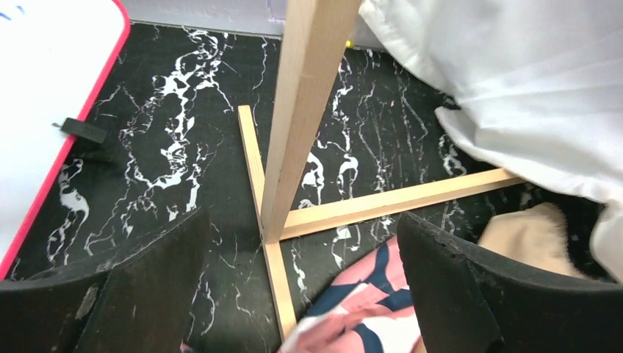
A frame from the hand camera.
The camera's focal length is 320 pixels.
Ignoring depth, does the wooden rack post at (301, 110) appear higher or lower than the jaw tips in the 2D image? Higher.
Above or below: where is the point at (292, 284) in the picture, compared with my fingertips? Below.
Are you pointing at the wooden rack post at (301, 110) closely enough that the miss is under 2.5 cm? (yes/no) No.
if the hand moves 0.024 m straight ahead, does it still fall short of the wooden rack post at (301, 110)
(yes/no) No.
